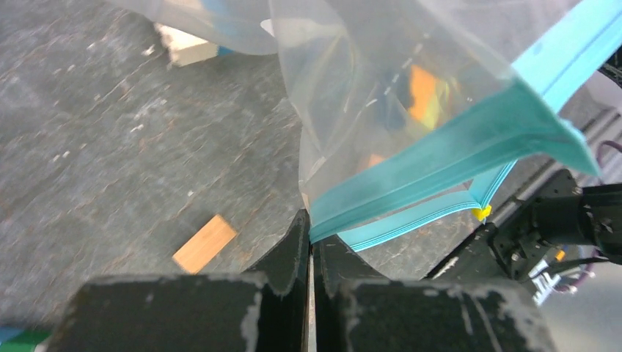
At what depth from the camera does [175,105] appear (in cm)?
29.9

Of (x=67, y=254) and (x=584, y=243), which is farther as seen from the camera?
(x=584, y=243)

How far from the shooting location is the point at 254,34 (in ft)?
1.085

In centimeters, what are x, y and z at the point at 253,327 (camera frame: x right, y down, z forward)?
(-0.6, 1.5, 3.1)

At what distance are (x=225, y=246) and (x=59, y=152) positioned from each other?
0.519 feet

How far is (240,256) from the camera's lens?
298 millimetres

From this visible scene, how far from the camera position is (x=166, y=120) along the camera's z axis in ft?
0.967

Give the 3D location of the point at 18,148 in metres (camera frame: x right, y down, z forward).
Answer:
(-0.239, -0.023, 0.252)

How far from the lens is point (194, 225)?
0.288 m

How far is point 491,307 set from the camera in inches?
1.24

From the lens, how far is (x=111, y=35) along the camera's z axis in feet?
0.951

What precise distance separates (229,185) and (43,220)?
5.81 inches

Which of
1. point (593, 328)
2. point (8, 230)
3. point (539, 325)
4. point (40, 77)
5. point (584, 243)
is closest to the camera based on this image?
point (539, 325)

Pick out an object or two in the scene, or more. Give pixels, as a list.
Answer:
- light-blue zipper (440, 154)

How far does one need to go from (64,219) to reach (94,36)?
0.542 feet

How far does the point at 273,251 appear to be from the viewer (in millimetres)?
95

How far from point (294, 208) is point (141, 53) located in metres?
0.208

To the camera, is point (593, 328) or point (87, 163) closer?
point (87, 163)
